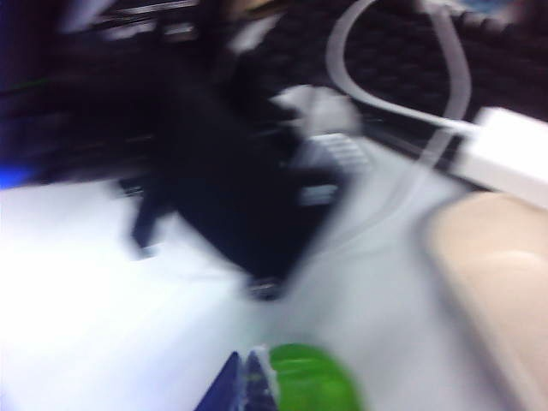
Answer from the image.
How far off is the surface at (417, 245) from the surface at (526, 206)?
A. 13.5cm
B. 7.5cm
B

How far off is the surface at (173, 297) from the surface at (48, 307)?
A. 6.6cm
B. 13.1cm
C. 18.4cm
D. 9.3cm
D

How far off is the surface at (379, 67) from the surface at (40, 238)?
A. 18.6cm
B. 31.1cm
B

Estimate the camera's range to the surface at (379, 67).
A. 32.7cm
B. 15.1cm
A

I'd like the distance from the camera to the surface at (173, 297).
A. 43.2cm
B. 28.8cm
B

ok so the surface at (526, 206) and the surface at (40, 238), which one is further away from the camera in this shot
A. the surface at (40, 238)
B. the surface at (526, 206)
A

How far into the scene is the surface at (48, 307), counting from the camera?
A. 28.9cm
B. 62.5cm
A

